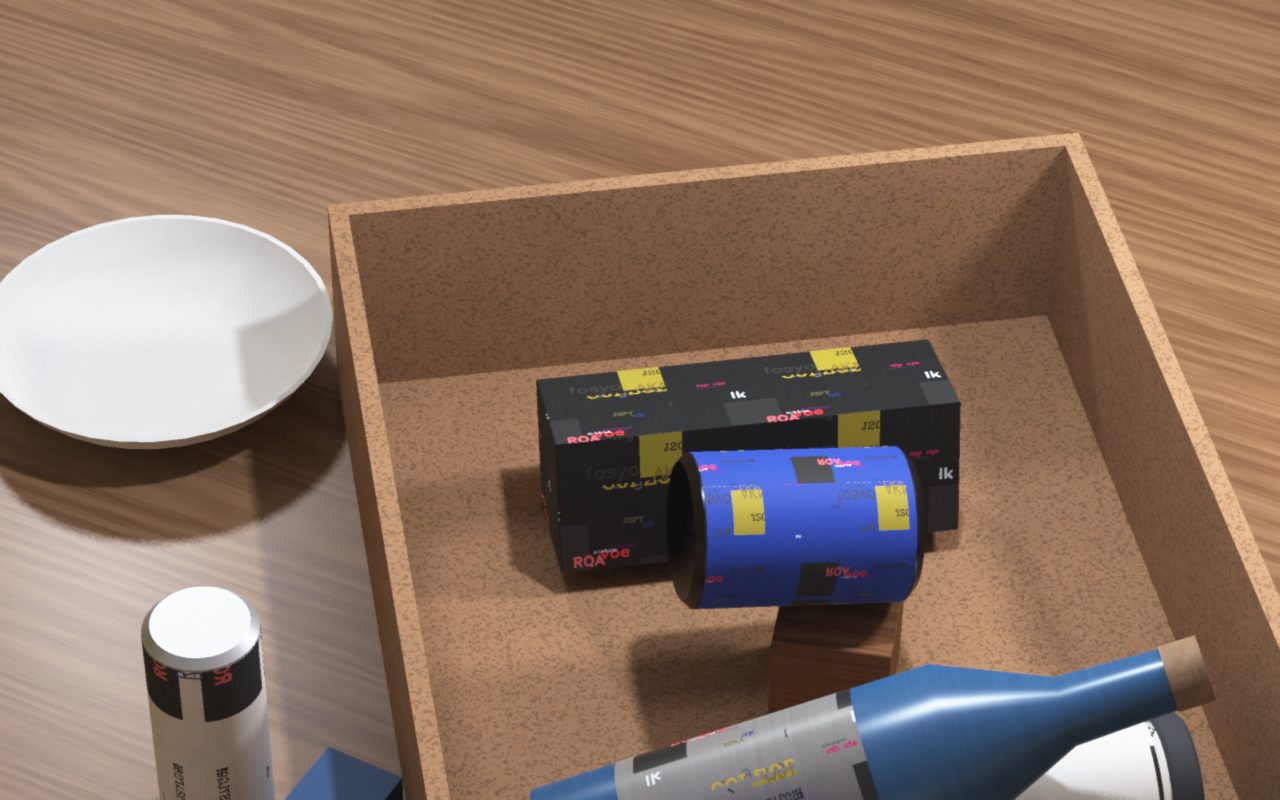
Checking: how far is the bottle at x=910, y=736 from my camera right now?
1.54 m
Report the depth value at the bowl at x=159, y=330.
1.95 m
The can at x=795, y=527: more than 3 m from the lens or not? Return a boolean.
false
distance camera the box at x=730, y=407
1.78 m
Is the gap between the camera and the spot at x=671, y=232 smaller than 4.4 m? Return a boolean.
true
